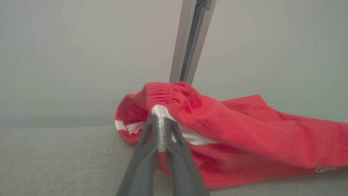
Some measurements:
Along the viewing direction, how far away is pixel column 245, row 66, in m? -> 0.511m from the camera.
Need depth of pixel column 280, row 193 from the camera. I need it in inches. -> The camera is 6.3in from pixel column 280, row 193.
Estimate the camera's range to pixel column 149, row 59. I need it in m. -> About 0.440m.
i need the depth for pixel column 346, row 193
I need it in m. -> Maybe 0.170m.
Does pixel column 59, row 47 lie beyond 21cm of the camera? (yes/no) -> yes
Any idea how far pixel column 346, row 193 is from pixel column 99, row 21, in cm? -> About 47.3cm, straight-line.
